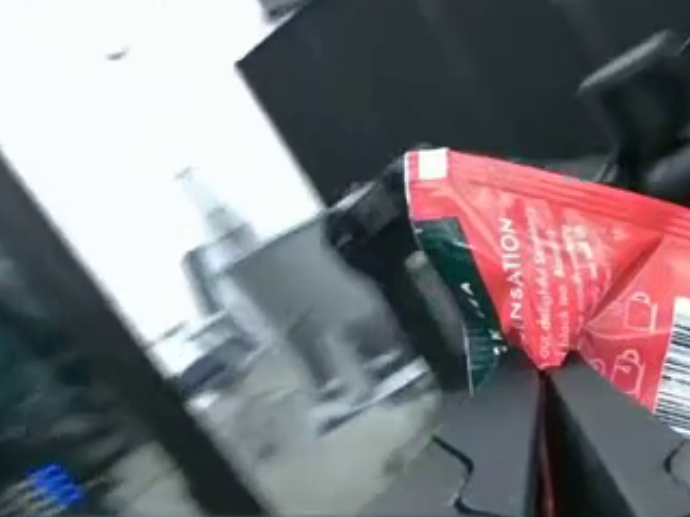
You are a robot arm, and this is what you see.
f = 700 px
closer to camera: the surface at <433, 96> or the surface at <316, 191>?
the surface at <433, 96>
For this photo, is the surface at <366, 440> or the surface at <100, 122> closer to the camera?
the surface at <366, 440>
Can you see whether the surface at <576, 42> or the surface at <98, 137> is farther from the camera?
the surface at <98, 137>
